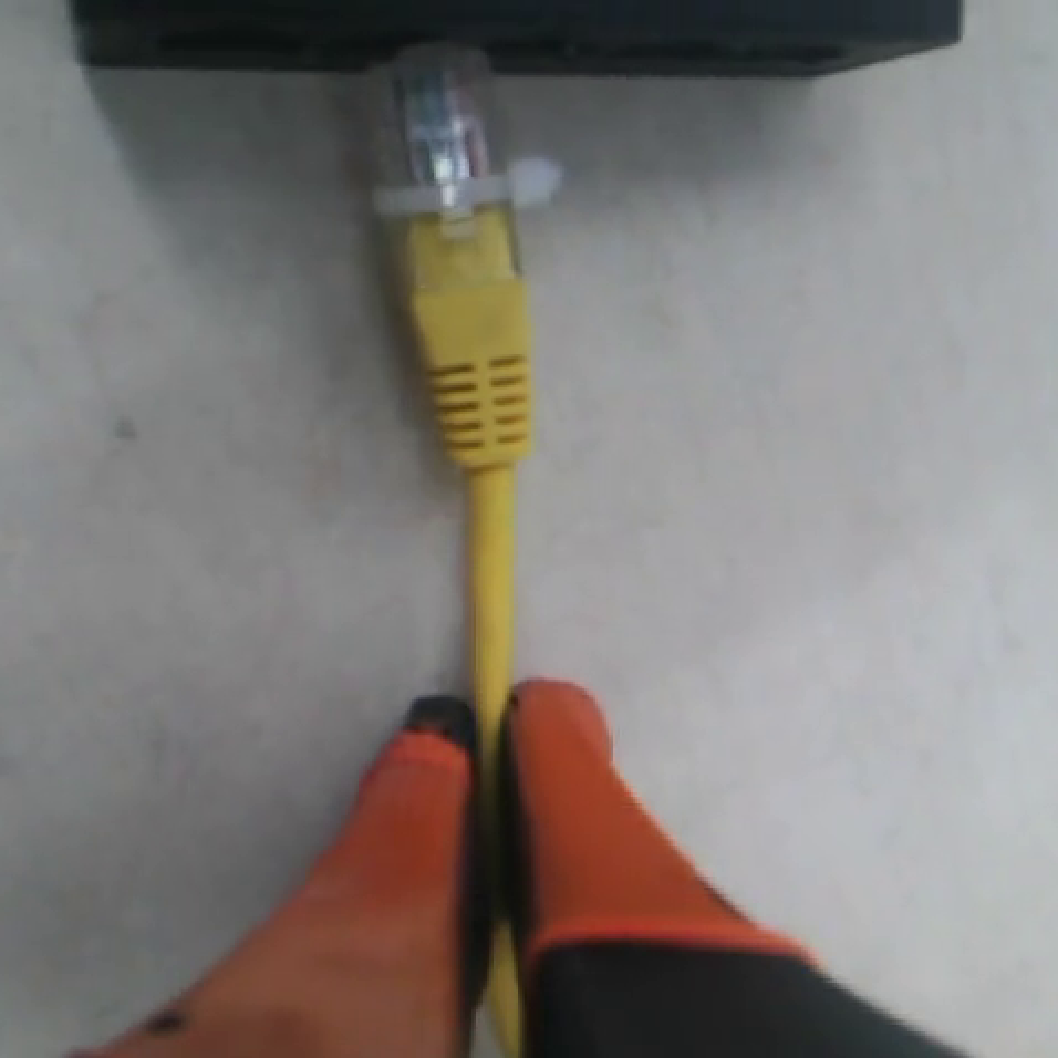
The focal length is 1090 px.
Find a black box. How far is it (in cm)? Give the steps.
Location: (720, 38)
Edges: (78, 38), (957, 38)
Size in the image = 957 - 78 = 879 px
Actual size: about 8.4 cm
Distance from the camera = focal length * actual size / size in the image = 1090 * 8.4 / 879 = 10.4 cm
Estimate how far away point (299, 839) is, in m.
0.13
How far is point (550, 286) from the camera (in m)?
0.13
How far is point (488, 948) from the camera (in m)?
0.11
